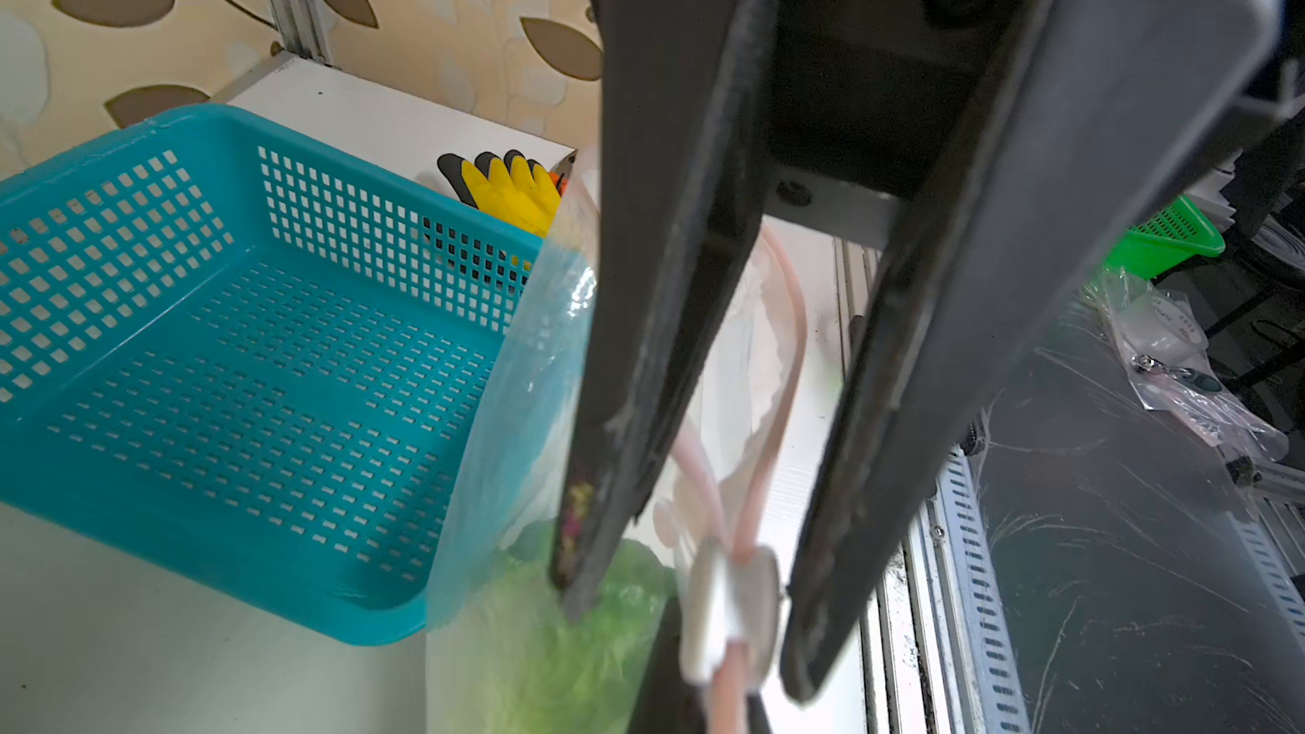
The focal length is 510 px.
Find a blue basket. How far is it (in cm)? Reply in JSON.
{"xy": [239, 311], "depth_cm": 40.9}
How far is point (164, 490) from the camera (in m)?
0.326
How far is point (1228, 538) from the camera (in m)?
0.546
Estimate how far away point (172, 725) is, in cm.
26.9
